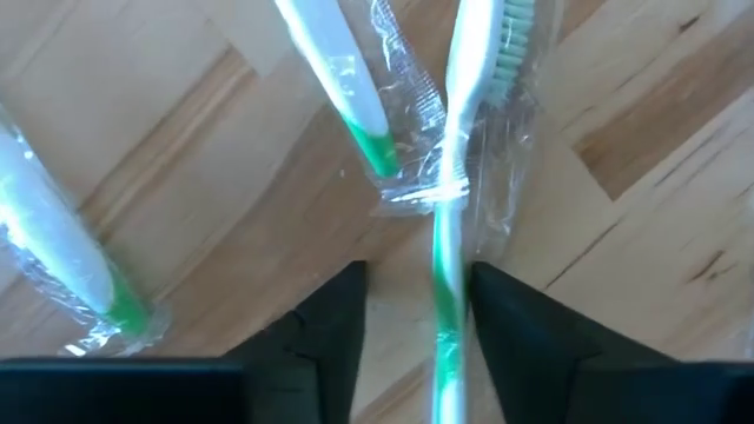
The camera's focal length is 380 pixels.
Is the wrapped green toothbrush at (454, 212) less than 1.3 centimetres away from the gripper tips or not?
No

